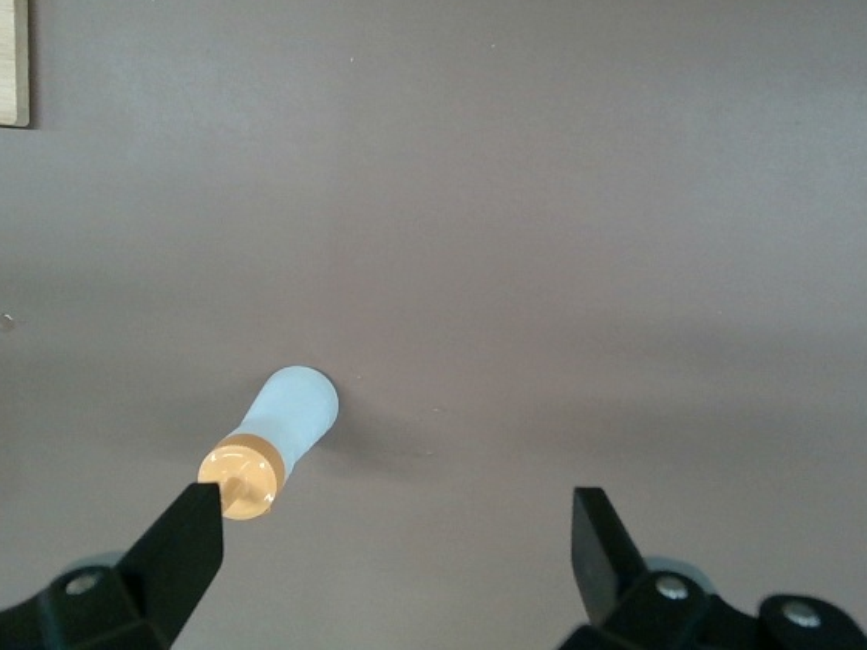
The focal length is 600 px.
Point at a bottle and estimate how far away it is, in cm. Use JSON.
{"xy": [294, 409], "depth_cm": 46.1}
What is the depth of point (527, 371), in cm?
52.8
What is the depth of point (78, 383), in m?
0.549
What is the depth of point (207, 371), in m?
0.542
